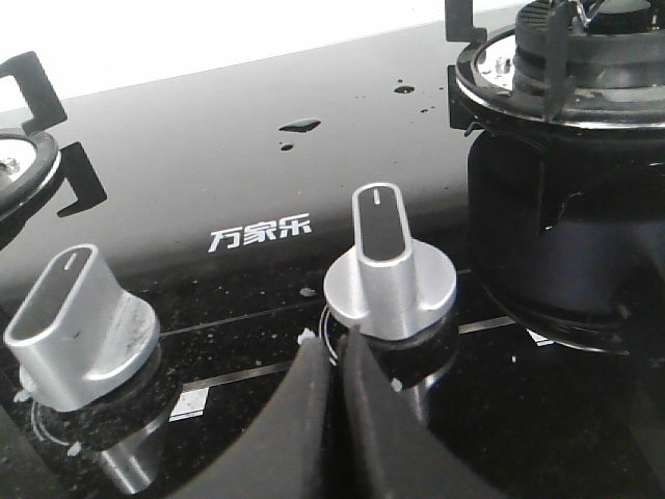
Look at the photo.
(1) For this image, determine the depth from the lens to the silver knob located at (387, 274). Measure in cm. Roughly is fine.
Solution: ~14 centimetres
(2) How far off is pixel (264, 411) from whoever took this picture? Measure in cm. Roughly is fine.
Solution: ~8 centimetres
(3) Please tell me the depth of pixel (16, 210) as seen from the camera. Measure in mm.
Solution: ~284 millimetres
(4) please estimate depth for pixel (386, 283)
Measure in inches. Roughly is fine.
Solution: ~5 inches
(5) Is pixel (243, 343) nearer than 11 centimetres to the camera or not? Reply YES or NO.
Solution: NO
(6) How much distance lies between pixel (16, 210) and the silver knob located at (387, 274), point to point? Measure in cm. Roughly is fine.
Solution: ~24 centimetres
